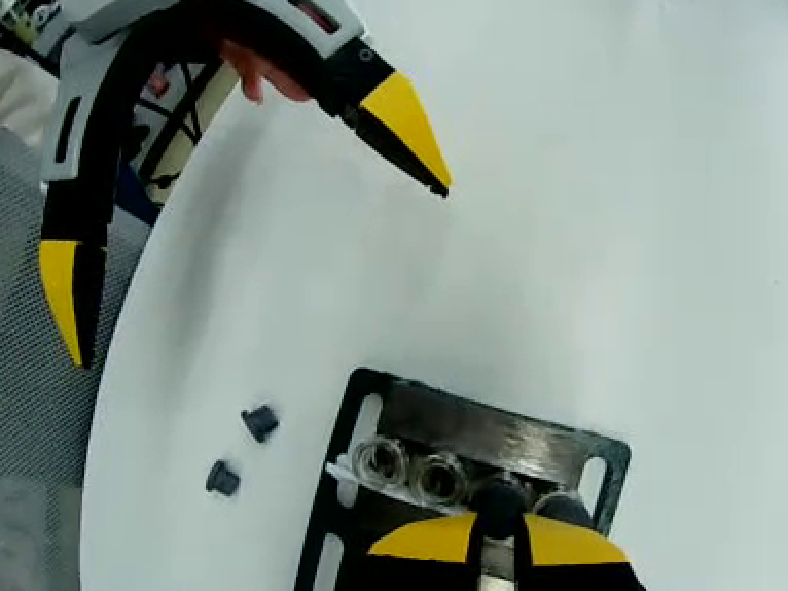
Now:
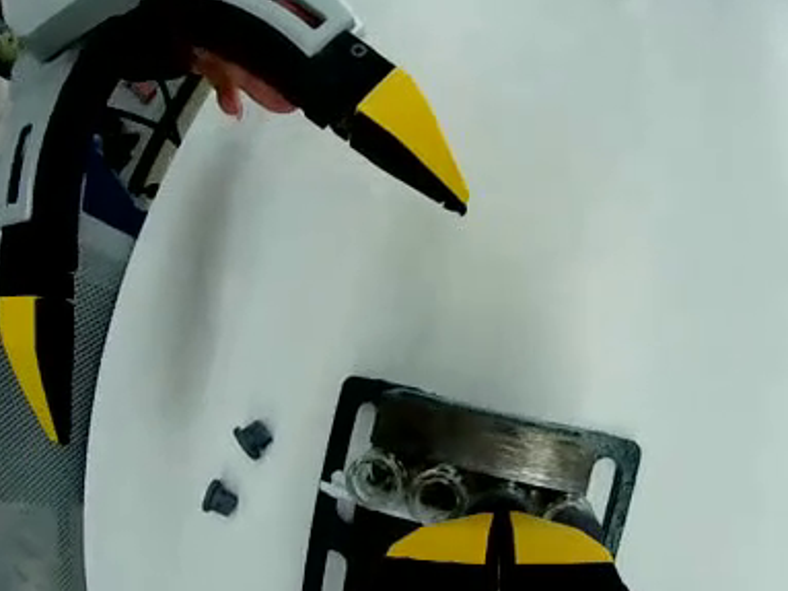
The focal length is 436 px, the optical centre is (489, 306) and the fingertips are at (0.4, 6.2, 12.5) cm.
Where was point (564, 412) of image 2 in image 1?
[560, 411]
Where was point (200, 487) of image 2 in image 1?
[204, 467]
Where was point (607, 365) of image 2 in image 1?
[602, 367]
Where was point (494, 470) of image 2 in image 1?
[493, 459]
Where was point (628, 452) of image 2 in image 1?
[618, 452]
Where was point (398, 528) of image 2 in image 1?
[394, 513]
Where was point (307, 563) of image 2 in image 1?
[305, 545]
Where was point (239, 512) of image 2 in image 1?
[240, 493]
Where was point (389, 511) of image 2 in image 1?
[391, 494]
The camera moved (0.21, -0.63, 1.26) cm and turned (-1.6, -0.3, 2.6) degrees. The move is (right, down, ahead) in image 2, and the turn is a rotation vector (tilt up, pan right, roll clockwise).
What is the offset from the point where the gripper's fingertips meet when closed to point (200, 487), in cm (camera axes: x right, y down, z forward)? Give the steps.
Match in image 1: (204, 467)
Lens distortion: too large to triangulate
Depth ~ 18.1 cm
Right of the camera ~ -15.4 cm
Down from the camera ~ 9.6 cm
From the fingertips = (right, down, depth) - fingertips = (-15.4, 9.6, 18.1) - (0.4, 6.2, 12.5) = (-15.8, 3.4, 5.6) cm
Would closing now pinch that exact spot? no
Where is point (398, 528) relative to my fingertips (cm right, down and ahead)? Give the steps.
Match in image 1: (394, 513)
Lens distortion: too large to triangulate
Depth ~ 17.1 cm
Right of the camera ~ -4.0 cm
Down from the camera ~ 9.7 cm
From the fingertips = (right, down, depth) - fingertips = (-4.0, 9.7, 17.1) - (0.4, 6.2, 12.5) = (-4.4, 3.5, 4.6) cm
Would closing now pinch that exact spot? no
